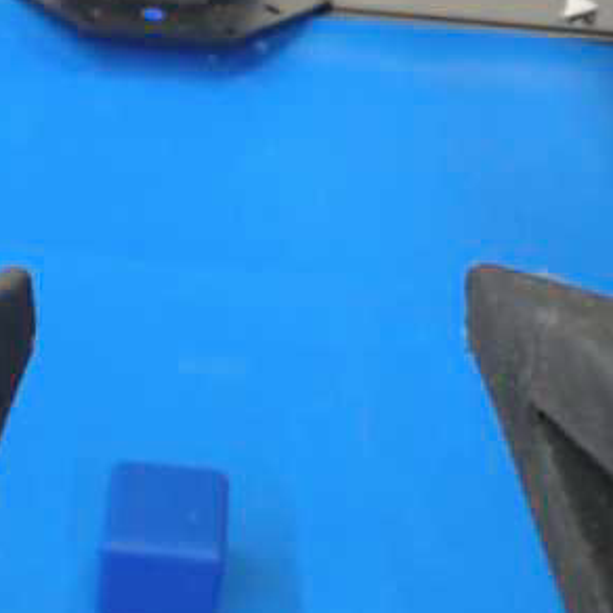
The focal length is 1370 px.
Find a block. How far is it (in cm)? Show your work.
Pixel: (162, 544)
Endpoints: (102, 541), (225, 552)
Size in pixels = √((225 − 102)² + (552 − 541)²) = 123 px
Actual size ≈ 3.9 cm
Depth = focal length × actual size ÷ size in pixels = 1370 × 3.9 ÷ 123 = 43.4 cm
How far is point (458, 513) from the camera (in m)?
0.51
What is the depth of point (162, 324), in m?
0.58
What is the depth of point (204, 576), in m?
0.43
